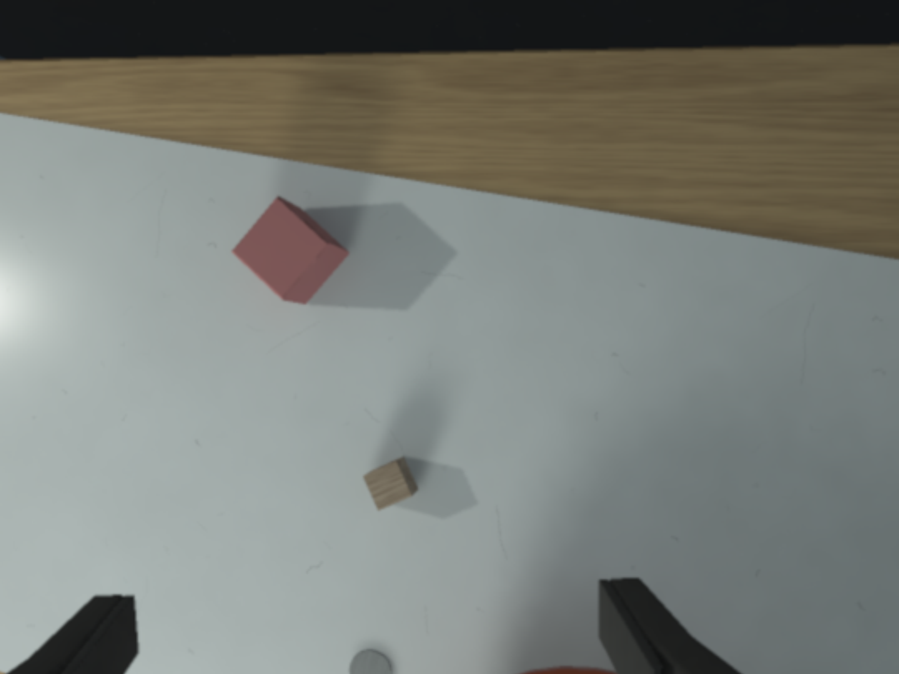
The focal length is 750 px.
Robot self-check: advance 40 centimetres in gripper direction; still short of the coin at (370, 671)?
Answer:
Nope
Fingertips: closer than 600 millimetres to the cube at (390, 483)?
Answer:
Yep
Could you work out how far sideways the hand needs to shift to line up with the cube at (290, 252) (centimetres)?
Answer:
left 4.9
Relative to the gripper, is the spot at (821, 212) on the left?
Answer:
Nope
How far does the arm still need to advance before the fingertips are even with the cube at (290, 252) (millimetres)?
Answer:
228
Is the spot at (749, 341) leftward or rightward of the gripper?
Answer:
right
